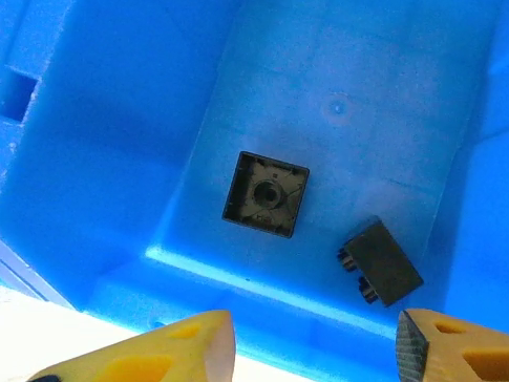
Side of the blue bin at (115, 61) with respect to the end effector: left or right?
[a] right
[b] left

b

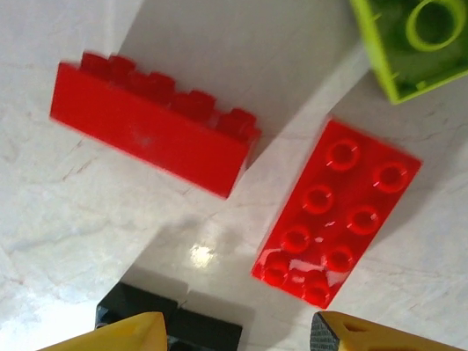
Side of the lime green lego at (436, 37) with respect to the end effector: left or right?
[a] right
[b] left

a

